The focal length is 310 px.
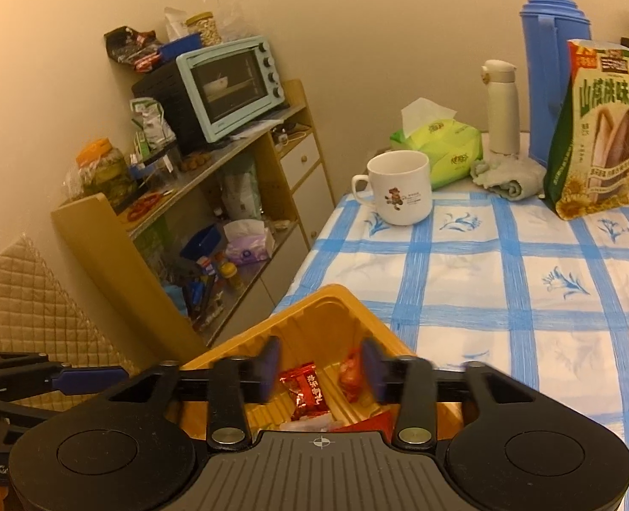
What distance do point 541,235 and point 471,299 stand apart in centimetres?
15.5

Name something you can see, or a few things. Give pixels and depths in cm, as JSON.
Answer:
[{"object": "red-wrapped candy", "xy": [307, 393], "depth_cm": 25.0}, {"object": "mint toaster oven", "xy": [224, 86], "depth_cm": 90.7}]

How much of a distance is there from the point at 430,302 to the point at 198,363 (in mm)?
230

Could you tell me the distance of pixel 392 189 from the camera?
388 mm

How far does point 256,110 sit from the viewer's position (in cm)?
101.8

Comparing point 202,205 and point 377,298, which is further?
point 202,205

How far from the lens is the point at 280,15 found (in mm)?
939

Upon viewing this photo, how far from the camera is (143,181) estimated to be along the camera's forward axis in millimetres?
769

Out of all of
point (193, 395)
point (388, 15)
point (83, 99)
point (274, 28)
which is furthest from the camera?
point (274, 28)

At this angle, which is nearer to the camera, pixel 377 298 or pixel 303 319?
pixel 303 319

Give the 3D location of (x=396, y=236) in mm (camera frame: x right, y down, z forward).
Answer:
(109, -26, 414)

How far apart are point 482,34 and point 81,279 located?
1475mm

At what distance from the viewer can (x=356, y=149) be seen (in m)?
1.23

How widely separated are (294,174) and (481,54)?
31.33 inches

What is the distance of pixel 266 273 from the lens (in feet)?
3.29

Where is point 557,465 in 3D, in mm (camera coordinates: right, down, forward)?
(46, 39, 36)

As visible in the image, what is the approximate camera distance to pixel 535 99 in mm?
392

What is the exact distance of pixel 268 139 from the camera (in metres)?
0.97
